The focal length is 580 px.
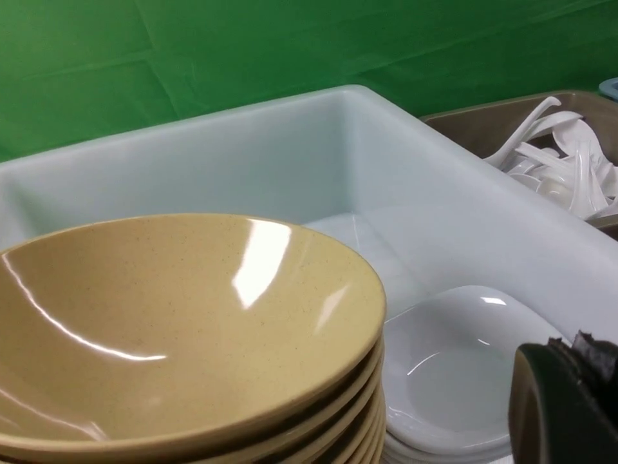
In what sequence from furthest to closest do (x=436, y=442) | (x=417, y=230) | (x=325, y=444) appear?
1. (x=417, y=230)
2. (x=436, y=442)
3. (x=325, y=444)

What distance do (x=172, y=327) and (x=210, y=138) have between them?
0.30 metres

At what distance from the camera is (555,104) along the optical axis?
28.76 inches

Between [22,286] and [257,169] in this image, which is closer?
[22,286]

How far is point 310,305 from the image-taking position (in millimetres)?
350

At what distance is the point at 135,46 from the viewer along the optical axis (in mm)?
625

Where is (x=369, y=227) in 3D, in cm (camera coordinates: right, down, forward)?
(7.0, -0.5, 66.9)

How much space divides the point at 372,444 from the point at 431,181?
0.28 meters

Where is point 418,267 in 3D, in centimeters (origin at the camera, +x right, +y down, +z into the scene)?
(10.8, 3.5, 56.7)

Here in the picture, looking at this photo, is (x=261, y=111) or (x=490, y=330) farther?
(x=261, y=111)

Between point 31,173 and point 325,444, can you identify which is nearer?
point 325,444

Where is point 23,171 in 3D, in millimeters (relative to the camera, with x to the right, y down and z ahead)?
(-281, -60, 597)

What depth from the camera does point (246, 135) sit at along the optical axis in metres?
0.65

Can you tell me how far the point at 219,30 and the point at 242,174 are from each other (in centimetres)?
15.5

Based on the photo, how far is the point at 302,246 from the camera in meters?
0.38

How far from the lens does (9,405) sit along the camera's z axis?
0.946 ft

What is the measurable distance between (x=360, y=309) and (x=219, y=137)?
15.02 inches

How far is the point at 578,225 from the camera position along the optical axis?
35.5 cm

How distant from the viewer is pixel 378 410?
29.8 centimetres

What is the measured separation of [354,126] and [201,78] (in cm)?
17.8

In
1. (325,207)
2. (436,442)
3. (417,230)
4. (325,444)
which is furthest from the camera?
(325,207)

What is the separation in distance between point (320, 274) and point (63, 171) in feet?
1.21

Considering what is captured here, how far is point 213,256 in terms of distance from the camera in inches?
15.49
